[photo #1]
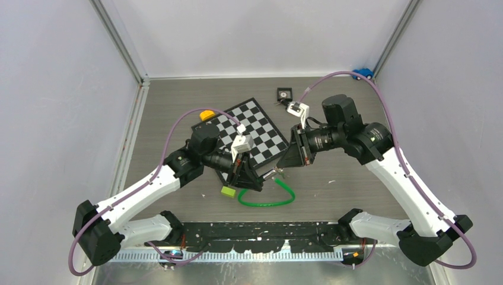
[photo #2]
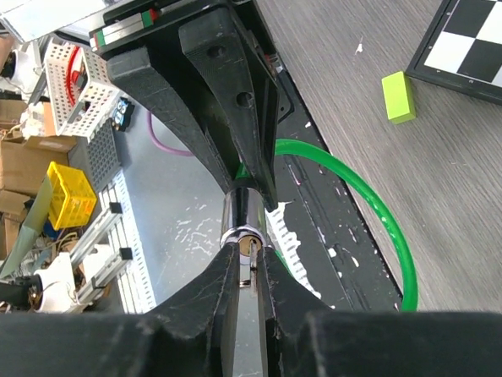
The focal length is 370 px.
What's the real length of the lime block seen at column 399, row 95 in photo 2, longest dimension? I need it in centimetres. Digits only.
5.6
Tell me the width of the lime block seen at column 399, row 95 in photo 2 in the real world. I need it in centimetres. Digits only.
3.0
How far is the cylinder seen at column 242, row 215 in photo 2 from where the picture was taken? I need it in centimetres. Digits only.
17.2
